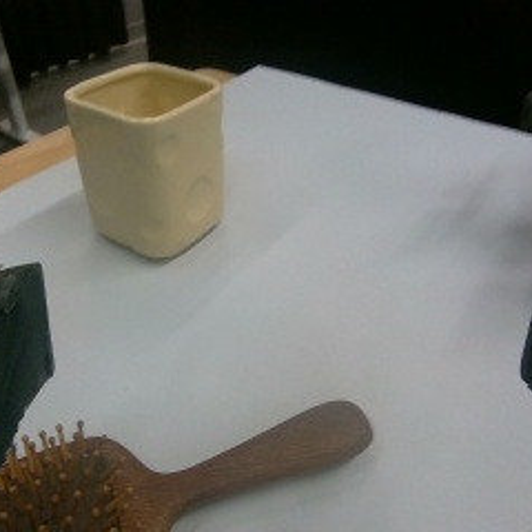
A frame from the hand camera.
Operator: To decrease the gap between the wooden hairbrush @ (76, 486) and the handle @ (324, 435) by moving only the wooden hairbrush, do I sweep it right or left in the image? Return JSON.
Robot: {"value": "right"}
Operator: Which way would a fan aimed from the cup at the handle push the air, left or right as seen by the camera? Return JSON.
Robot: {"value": "right"}
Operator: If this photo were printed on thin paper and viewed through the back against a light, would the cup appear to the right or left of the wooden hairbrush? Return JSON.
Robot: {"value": "left"}
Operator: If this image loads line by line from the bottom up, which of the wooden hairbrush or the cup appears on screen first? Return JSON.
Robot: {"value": "the wooden hairbrush"}
